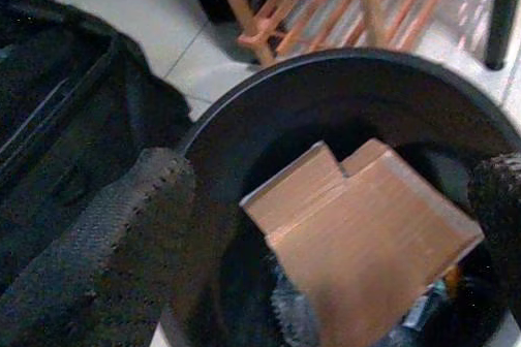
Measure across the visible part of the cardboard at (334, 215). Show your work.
Physical span ≈ 15.7 cm
Opposite edges: (293, 161), (407, 310)
Span in pixels = √((407 − 293)² + (310 − 161)²) = 188 px
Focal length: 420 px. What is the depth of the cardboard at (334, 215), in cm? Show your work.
Distance from the camera = focal length × physical span / span in pixels = 420 × 15.7 / 188 = 35.1 cm
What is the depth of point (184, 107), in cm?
59.3
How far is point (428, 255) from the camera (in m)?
0.336
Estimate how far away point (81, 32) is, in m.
0.492
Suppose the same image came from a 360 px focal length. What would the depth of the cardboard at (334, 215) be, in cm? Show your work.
Distance from the camera = focal length × physical span / span in pixels = 360 × 15.7 / 188 = 30.1 cm
